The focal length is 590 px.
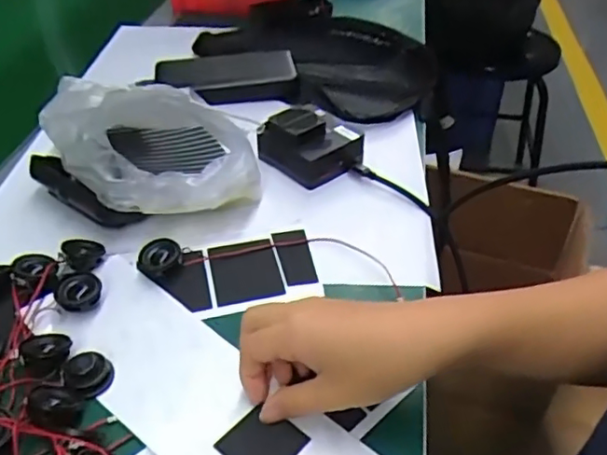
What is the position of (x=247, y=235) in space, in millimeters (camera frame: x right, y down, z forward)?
(-44, 6, 471)

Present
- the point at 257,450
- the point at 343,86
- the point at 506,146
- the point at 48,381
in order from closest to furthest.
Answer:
the point at 257,450 → the point at 48,381 → the point at 343,86 → the point at 506,146

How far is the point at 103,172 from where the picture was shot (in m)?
0.440

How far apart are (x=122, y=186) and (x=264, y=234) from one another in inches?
4.47

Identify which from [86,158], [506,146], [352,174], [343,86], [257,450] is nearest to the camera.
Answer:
[257,450]

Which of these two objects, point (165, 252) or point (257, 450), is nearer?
point (257, 450)

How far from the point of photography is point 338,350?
30.9cm

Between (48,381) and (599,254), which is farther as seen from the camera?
(599,254)

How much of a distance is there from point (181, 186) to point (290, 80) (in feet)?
0.846

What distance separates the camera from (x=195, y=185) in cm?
44.7

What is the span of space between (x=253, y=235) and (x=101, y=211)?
4.59 inches

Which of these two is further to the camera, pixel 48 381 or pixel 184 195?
pixel 184 195

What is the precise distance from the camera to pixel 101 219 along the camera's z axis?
0.461 m

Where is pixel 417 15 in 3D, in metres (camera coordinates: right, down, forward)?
(0.185, -0.344, 0.952)

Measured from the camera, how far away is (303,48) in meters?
0.776

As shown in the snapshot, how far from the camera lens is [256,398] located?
0.352 metres

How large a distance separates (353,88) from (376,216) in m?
0.213

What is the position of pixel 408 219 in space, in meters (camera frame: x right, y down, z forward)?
(0.090, -0.007, 0.503)

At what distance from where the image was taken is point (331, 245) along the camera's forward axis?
1.517 ft

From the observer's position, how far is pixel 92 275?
0.416 meters

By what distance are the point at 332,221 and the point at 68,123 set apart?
0.750 feet

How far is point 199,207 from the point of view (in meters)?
0.460

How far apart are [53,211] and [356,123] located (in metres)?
0.289
